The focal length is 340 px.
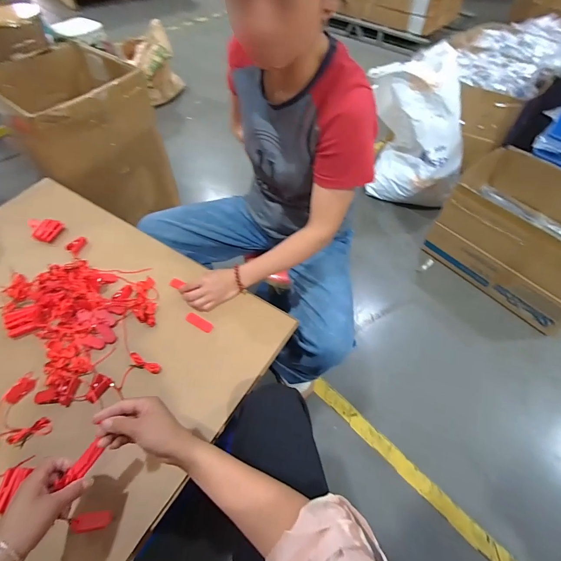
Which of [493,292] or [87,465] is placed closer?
[87,465]

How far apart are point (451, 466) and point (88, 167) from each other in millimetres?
1396

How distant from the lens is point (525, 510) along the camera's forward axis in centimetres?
92.0

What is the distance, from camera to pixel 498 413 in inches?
41.34

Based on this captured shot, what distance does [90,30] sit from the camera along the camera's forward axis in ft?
7.138

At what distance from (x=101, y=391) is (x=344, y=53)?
2.369ft

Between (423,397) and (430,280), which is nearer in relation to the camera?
(423,397)

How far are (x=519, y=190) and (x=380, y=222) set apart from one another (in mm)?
557

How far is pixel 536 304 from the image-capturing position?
113.5cm

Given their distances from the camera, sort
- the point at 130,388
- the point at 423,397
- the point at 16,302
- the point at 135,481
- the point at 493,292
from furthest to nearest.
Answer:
the point at 493,292 > the point at 423,397 > the point at 16,302 > the point at 130,388 > the point at 135,481

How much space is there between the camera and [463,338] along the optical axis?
3.753 ft

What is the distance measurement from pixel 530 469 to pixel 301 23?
48.81 inches

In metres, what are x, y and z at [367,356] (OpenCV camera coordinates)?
(0.295, 0.257, 1.133)

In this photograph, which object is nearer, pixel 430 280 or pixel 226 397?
pixel 226 397

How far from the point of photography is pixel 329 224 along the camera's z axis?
2.288 feet

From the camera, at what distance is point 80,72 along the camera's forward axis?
1113 mm

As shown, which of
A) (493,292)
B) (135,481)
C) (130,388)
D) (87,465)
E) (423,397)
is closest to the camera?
(87,465)

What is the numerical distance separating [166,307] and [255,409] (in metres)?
0.306

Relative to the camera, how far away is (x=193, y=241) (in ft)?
3.025

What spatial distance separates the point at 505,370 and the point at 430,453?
37.5 centimetres

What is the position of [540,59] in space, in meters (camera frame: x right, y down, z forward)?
(1.147, -0.973, 1.481)

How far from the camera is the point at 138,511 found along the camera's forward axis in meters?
0.518

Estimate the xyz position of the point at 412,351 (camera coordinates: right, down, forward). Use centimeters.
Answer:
(44.8, 24.1, 113.9)
